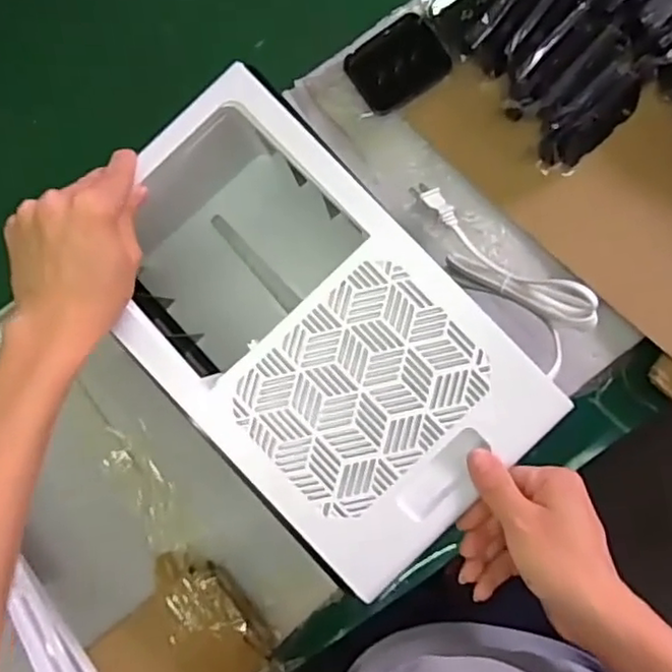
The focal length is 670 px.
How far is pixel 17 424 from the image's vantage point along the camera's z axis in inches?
15.36

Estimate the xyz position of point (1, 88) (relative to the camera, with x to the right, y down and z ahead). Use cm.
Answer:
(-38.9, -28.7, 78.5)

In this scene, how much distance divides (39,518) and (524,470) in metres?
0.464

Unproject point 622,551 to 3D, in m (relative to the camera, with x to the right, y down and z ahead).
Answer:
(0.649, 0.488, 1.512)

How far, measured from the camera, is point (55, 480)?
2.126 feet

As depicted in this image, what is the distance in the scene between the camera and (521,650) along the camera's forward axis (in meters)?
0.480

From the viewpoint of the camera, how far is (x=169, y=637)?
2.012 ft

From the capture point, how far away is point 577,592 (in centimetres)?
40.1

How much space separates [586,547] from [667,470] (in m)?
1.247

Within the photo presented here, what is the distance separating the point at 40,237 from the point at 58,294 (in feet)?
0.124

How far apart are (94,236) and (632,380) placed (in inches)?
18.83

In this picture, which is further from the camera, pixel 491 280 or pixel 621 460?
pixel 621 460

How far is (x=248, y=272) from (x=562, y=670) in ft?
1.331

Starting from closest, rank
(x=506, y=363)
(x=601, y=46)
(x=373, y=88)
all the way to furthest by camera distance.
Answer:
(x=506, y=363)
(x=601, y=46)
(x=373, y=88)

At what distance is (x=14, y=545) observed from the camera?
1.260ft

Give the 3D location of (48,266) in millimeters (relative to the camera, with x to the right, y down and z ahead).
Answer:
(-178, -43, 420)

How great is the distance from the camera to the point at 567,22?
54.9 centimetres

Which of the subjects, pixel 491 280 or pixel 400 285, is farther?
pixel 491 280

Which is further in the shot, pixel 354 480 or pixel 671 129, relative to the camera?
pixel 671 129

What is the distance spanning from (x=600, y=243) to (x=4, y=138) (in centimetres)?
67.9

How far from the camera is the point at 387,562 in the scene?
467mm

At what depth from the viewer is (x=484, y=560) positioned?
1.537 feet

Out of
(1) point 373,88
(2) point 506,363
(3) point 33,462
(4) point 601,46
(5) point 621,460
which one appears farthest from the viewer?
(5) point 621,460
